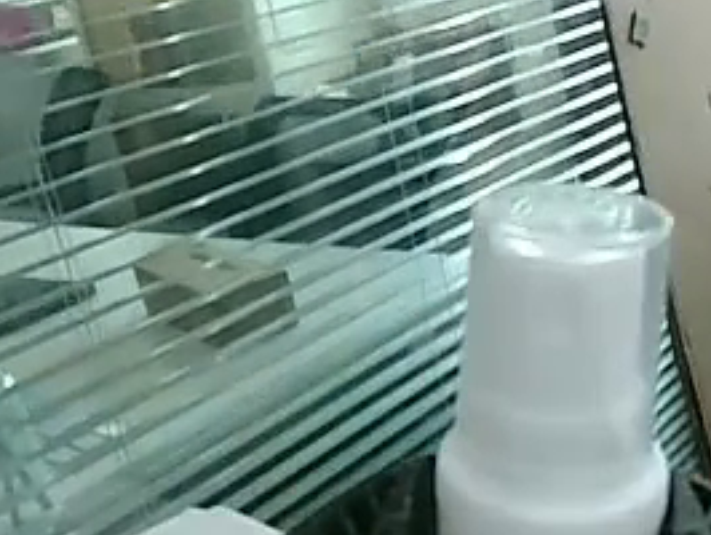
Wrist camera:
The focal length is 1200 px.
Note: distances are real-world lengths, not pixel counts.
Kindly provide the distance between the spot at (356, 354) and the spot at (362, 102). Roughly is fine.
It comes to 221 millimetres.
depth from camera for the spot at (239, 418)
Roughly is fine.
Roughly 1002 millimetres.
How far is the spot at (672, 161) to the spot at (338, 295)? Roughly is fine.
Roughly 477 millimetres in a straight line.
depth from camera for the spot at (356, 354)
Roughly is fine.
It's about 1085 millimetres away.
